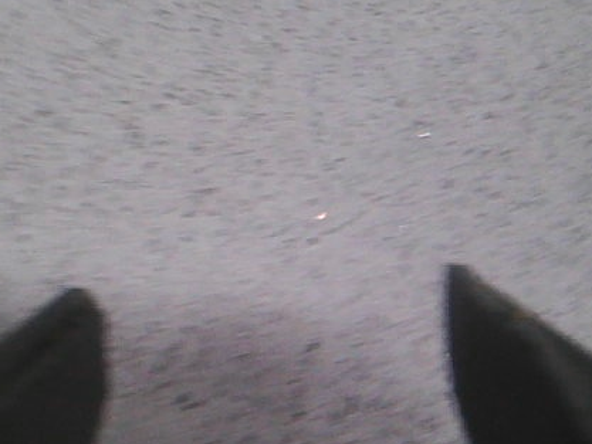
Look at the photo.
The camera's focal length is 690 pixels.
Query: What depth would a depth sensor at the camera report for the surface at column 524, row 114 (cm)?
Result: 27.7cm
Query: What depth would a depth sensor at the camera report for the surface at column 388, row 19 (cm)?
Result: 27.8cm
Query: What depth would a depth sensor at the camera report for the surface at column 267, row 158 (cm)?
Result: 23.5cm
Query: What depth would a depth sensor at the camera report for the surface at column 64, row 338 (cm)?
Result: 10.1cm
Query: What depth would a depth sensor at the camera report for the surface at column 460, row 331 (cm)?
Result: 11.1cm
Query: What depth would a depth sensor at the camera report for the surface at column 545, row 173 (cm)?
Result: 26.7cm
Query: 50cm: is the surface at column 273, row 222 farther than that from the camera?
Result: no
